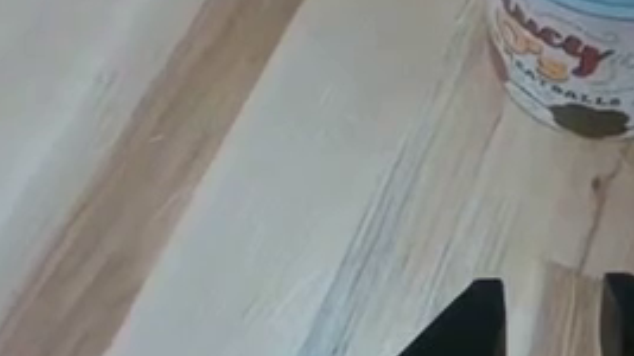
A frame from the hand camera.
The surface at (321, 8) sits 22.3 cm from the camera.
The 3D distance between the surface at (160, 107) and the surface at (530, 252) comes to 10.8 cm.
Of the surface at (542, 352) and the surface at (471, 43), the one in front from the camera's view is the surface at (542, 352).
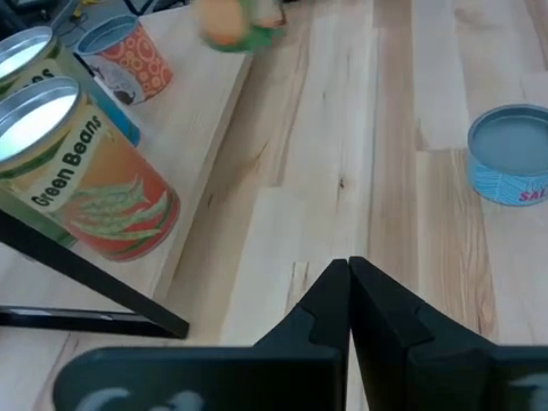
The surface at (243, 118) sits 39.0 cm from the camera.
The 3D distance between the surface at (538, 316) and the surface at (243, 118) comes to 30.8 cm.
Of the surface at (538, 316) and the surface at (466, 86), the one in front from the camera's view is the surface at (538, 316).
